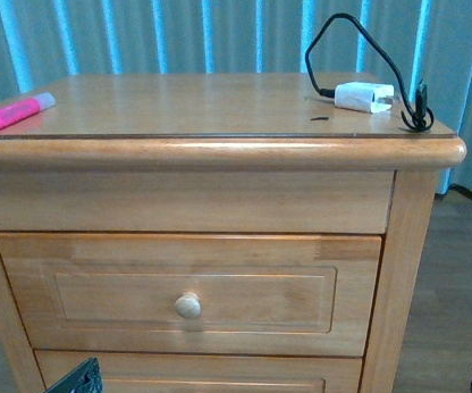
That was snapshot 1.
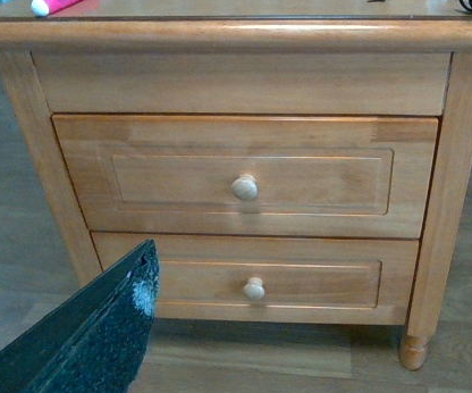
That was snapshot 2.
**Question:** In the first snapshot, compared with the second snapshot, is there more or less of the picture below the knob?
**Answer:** less

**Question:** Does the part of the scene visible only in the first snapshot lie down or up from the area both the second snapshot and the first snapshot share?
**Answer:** up

